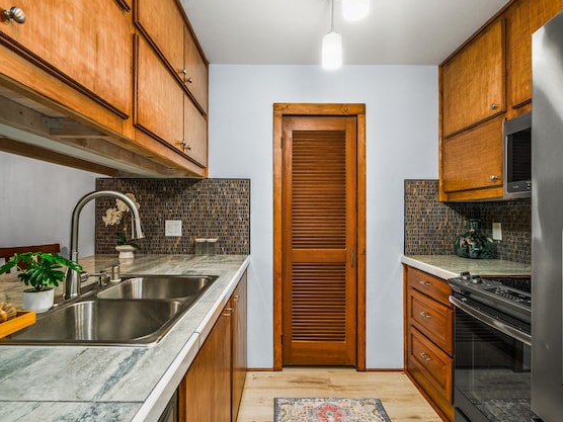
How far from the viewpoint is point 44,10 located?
2.69 ft

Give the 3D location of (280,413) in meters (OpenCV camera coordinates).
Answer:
(0.00, 1.23, 2.13)

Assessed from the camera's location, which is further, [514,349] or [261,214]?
[261,214]

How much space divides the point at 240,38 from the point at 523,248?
232 cm

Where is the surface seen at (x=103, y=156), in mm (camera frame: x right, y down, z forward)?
(-806, -248, 1595)

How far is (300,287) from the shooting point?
2.78 m

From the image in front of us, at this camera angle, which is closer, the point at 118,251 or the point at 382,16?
the point at 382,16

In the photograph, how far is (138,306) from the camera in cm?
132

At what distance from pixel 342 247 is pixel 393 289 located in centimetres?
52

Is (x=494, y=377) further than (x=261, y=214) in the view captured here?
No

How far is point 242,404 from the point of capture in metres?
2.24

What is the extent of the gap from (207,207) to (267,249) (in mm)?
577

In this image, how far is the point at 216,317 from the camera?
1.27 meters

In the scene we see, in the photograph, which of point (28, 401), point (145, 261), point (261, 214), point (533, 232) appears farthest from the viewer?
point (261, 214)

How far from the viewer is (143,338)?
0.89 m

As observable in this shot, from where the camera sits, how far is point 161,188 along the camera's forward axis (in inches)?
107

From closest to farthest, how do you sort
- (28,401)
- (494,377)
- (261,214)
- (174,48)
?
(28,401), (494,377), (174,48), (261,214)

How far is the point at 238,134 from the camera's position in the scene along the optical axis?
276 centimetres

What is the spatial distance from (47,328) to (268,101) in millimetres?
2171

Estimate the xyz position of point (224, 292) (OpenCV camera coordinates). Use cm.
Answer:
(-23, 34, 144)

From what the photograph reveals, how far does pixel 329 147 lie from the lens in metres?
2.77

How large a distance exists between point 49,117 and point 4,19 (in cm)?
52

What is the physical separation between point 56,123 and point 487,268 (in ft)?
7.40
